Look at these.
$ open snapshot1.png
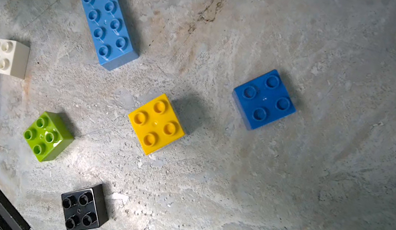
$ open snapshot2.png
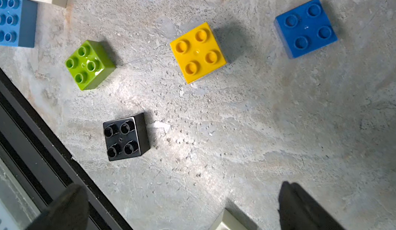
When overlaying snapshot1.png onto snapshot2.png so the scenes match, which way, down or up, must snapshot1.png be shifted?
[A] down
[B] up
B
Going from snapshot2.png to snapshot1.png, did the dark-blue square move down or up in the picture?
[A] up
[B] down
B
